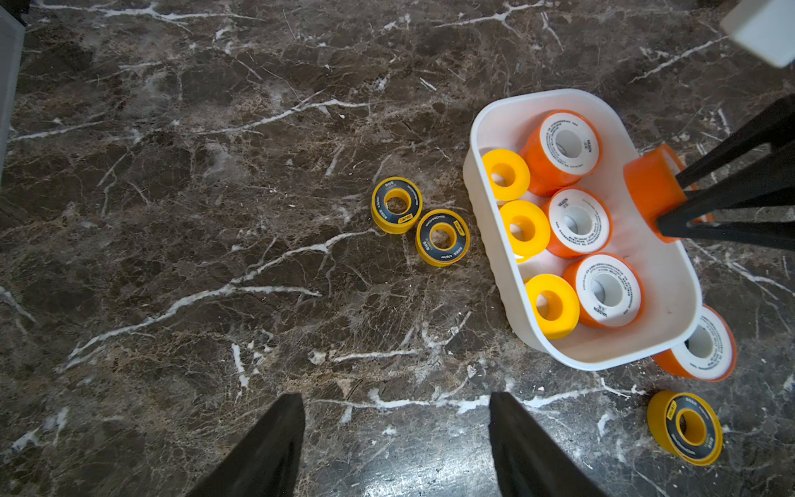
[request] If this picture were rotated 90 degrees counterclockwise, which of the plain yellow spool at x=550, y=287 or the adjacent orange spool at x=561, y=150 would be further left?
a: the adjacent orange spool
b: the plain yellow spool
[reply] a
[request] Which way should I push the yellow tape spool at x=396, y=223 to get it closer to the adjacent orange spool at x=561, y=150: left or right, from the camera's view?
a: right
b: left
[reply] a
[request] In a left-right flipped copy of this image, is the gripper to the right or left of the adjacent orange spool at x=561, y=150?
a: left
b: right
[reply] b
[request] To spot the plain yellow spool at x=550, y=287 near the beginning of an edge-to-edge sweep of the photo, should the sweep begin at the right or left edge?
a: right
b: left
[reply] a
